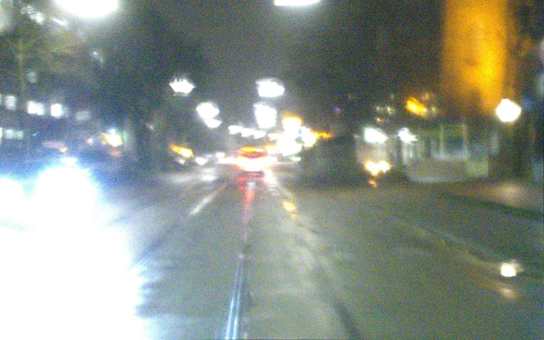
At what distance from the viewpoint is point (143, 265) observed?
44.7ft

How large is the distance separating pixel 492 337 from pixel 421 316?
108cm

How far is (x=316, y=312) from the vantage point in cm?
947

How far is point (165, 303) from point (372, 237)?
8017mm

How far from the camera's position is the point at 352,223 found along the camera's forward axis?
67.8 feet

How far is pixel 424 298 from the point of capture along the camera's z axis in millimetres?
10300

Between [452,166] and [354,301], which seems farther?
[452,166]

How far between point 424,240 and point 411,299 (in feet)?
27.5

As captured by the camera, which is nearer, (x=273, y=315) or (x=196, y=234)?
(x=273, y=315)

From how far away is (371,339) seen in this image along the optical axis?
26.2 feet

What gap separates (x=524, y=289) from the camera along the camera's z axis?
11.4 meters

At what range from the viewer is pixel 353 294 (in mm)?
10536

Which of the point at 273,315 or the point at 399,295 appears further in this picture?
the point at 399,295

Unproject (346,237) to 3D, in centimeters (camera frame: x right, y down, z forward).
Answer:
(138, 126, 1755)

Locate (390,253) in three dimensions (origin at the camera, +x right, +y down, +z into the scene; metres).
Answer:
(1.83, 1.31, 14.75)

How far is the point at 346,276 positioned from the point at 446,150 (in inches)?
1426

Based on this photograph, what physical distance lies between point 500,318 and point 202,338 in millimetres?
3022

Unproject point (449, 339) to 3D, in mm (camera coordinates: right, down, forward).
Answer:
(1507, 1448, 8161)

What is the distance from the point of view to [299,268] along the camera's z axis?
12.6 m

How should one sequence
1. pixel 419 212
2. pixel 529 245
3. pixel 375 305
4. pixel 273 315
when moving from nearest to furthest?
pixel 273 315 → pixel 375 305 → pixel 529 245 → pixel 419 212

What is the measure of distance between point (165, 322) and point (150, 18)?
203ft

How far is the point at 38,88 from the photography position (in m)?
42.8

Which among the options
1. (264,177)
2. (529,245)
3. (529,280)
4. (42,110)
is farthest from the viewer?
(264,177)
